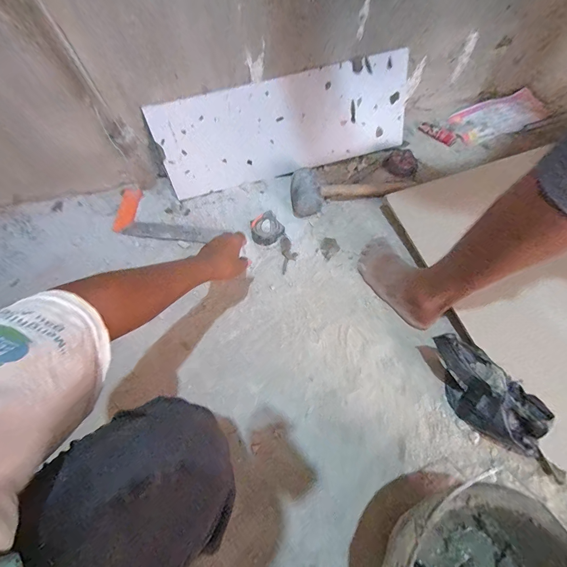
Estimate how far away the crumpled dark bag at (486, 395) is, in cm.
53.2
